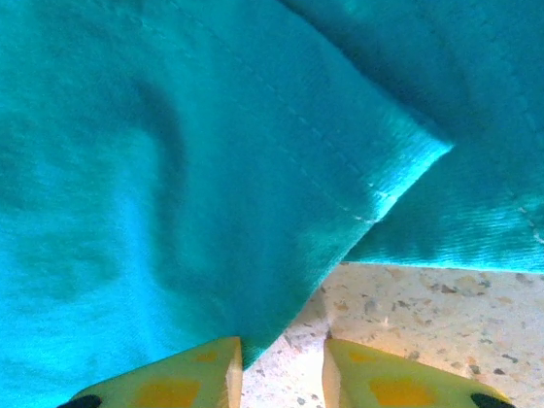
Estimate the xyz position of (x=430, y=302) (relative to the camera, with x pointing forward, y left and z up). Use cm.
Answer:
(7.7, -3.3, -2.0)

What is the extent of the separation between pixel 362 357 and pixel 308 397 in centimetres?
3.1

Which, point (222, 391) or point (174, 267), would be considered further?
point (174, 267)

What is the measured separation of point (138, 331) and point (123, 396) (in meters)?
0.043

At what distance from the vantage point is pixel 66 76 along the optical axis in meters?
0.077

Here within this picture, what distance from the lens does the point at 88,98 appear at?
0.079m

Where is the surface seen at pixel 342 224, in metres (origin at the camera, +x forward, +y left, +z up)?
(0.066, -0.012, -0.004)

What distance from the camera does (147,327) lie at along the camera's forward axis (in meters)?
0.101

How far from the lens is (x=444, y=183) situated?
60mm

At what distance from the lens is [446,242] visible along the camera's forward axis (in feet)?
0.206

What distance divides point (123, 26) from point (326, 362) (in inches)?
3.21

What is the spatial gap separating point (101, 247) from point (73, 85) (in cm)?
3.9

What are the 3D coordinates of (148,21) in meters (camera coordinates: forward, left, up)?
(0.072, 0.023, 0.034)

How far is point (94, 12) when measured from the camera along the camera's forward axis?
72 millimetres

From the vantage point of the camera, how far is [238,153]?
2.93 inches

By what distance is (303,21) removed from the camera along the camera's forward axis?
0.061 metres

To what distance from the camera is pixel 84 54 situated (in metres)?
0.075

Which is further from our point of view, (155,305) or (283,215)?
(155,305)

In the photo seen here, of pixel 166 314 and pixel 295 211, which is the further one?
pixel 166 314
